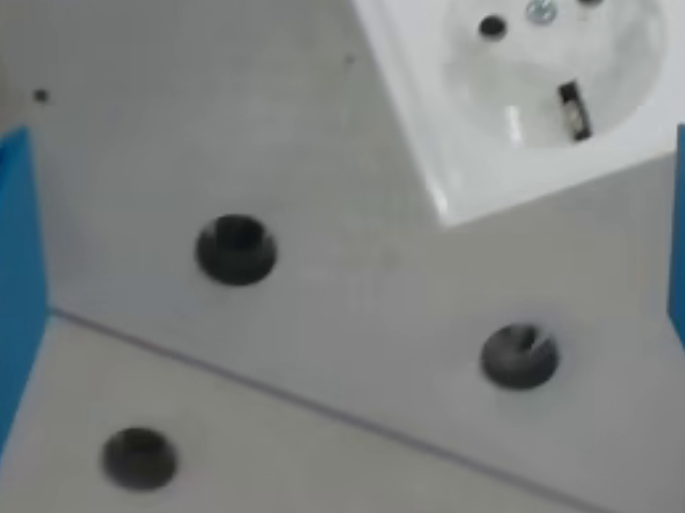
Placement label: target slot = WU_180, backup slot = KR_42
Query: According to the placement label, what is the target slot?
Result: The target slot is WU_180.
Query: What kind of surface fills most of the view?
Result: A smooth grey surface with round holes
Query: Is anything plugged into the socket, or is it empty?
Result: The visible part of the socket is empty, with nothing plugged in.
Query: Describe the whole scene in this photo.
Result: A close view looks onto a grey surface with several dark round holes and a thin seam running across it. Part of a white power socket sits at the upper right, and blue pieces, probably the gripper's fingers, show at the left and right edges.
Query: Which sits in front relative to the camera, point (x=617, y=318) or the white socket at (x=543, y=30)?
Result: The white socket at (x=543, y=30).
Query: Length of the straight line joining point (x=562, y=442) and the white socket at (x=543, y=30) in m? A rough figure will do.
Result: Roughly 0.12 m.
